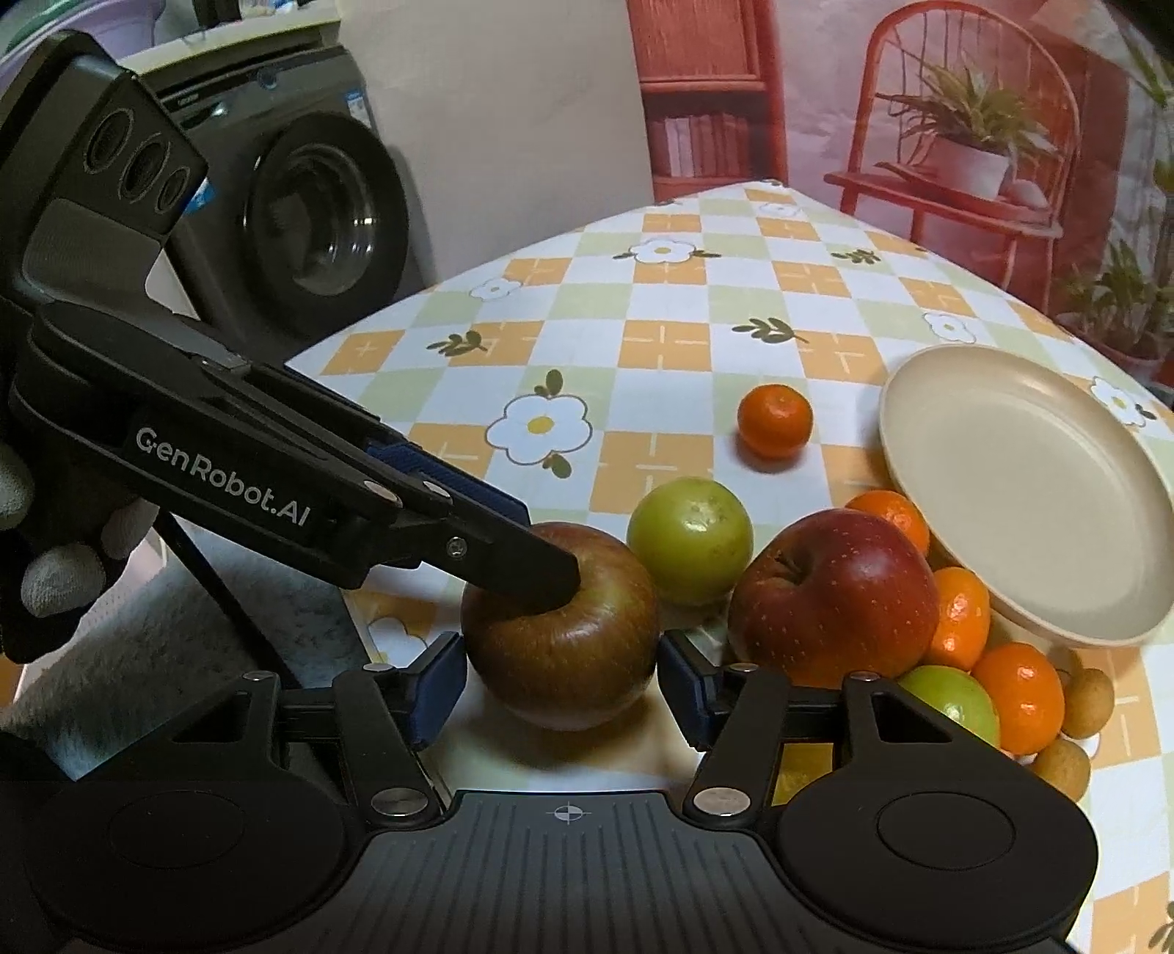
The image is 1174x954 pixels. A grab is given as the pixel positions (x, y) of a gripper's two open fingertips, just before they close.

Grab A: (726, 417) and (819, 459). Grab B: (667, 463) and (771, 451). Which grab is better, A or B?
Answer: A

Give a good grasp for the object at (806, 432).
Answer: [[714, 426], [830, 448]]

